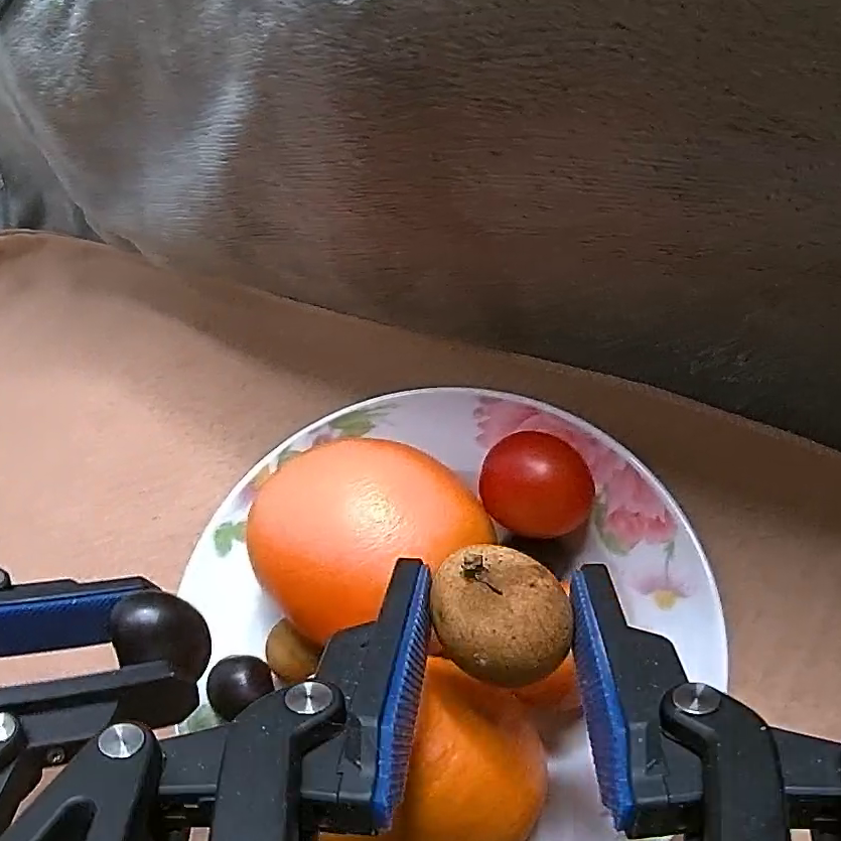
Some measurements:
[request] The red tomato at column 537, row 484: how wide (centimeters)?
[reply] 3.3
[request] how far away is the tan cushion at column 100, row 394 from the camera in this shot
Report lengths in centimeters.
[reply] 29.2
[request] which is nearer, the brown rough-skinned fruit at column 503, row 616 or the small orange fruit at column 346, row 508
[reply] brown rough-skinned fruit
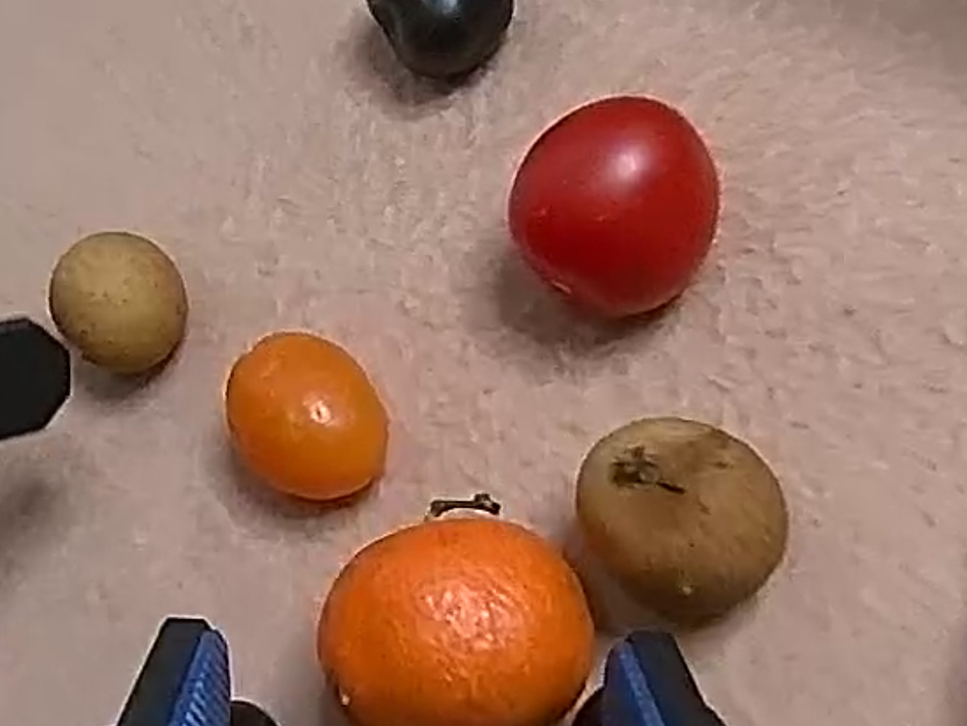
[request] how far away is the tangerine at column 461, row 623 from the camera in this shot
Report lengths in centimeters.
[reply] 13.5
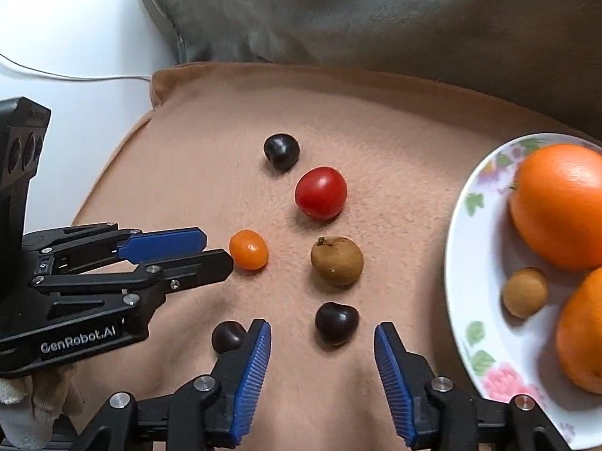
[request] how far away is the floral plate at column 507, row 356 from the camera in this shot
Report lengths in centimeters.
[reply] 11.3
